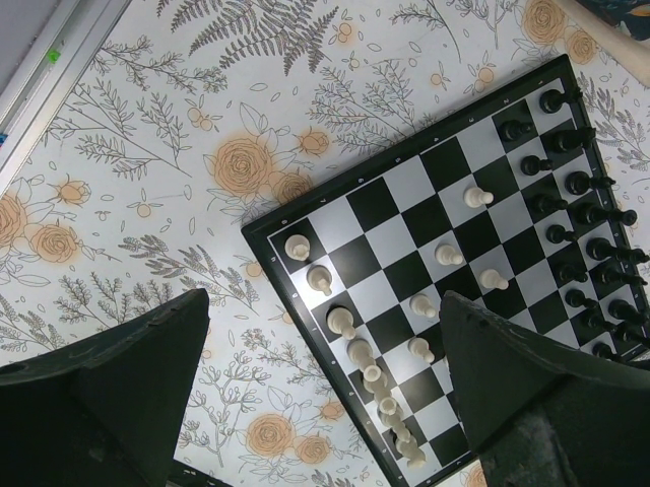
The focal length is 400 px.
Q1. Is pixel (516,356) less than 13 centimeters out from the lens?
(A) Yes
(B) No
A1. A

Q2. Which is at a greater distance from the camera, pixel (246,377) or pixel (134,54)?
(A) pixel (134,54)
(B) pixel (246,377)
A2. B

Q3. Now find how far pixel (134,54) is from pixel (615,275).
(A) 18.8 centimeters
(B) 41.1 centimeters
(C) 89.7 centimeters
(D) 8.6 centimeters
A3. B

Q4. I'd like the distance from the camera to pixel (407,328).
(A) 59.1 centimeters
(B) 31.5 centimeters
(C) 16.8 centimeters
(D) 111.0 centimeters
A4. B

Q5. How far is pixel (615,275) from me, looking through this camera?
(A) 33.2 centimeters
(B) 55.5 centimeters
A5. A

Q6. Q: distance between pixel (612,122) and pixel (407,328)?
(A) 117.5 centimeters
(B) 25.1 centimeters
(C) 254.4 centimeters
(D) 54.3 centimeters
A6. B

